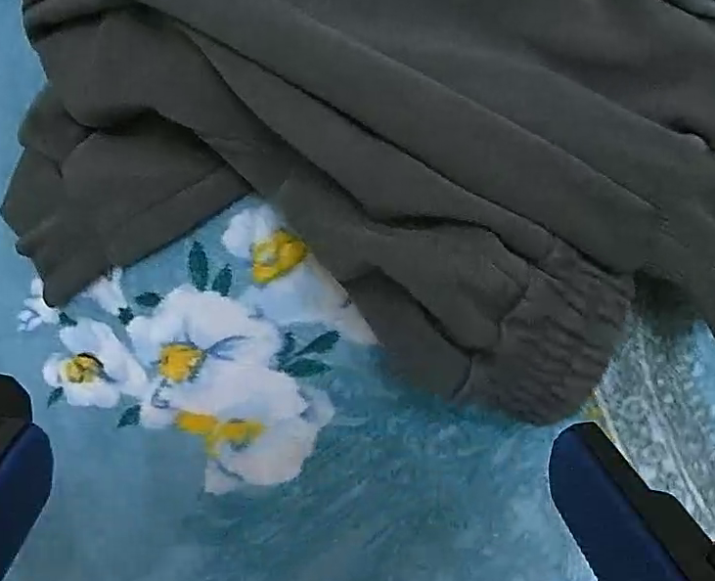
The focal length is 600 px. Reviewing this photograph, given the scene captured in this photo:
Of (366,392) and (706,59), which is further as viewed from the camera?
(366,392)

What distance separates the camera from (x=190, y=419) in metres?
0.290

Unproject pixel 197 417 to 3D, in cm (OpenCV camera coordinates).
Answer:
(-7.9, 6.4, 28.9)

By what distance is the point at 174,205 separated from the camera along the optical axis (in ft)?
0.930

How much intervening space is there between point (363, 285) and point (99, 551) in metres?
0.228

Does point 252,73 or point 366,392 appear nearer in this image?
point 252,73

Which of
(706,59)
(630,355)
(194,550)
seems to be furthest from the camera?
(194,550)

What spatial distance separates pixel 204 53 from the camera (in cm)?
20.7

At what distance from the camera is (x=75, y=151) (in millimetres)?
289

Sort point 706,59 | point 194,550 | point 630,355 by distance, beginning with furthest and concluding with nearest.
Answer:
point 194,550
point 630,355
point 706,59

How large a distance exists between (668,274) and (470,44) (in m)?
0.105

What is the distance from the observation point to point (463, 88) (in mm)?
196

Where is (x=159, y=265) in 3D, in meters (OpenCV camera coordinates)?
(-0.101, -0.012, 0.298)

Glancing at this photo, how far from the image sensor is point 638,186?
17.8cm

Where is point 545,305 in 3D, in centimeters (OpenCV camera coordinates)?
(6.0, 0.5, 18.6)

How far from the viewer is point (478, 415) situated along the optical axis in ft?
0.836

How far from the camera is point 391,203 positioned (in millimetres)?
194

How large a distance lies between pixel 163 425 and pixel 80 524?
8.8 cm

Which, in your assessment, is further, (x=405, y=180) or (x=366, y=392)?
(x=366, y=392)

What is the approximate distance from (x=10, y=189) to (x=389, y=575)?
297 mm

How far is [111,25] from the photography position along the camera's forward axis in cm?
23.7

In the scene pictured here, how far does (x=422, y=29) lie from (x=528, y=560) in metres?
0.225

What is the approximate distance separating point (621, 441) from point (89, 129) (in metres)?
0.305
